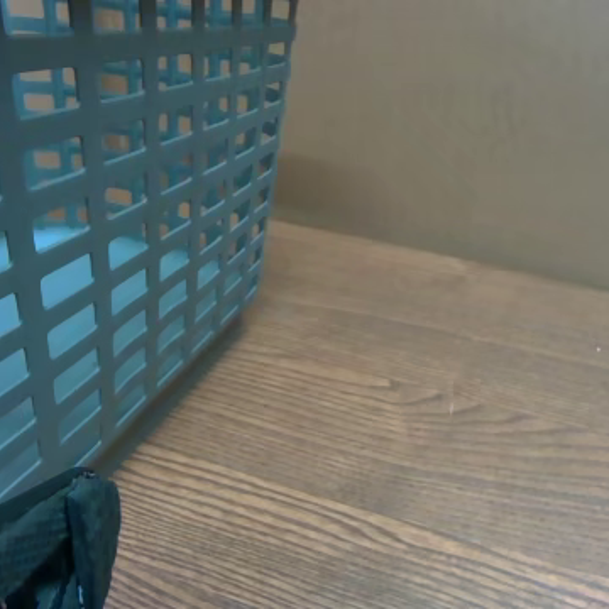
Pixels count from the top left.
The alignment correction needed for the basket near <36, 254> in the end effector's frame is 11.7 centimetres left and 0.6 centimetres up.
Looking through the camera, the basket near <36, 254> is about 18.8 centimetres away.
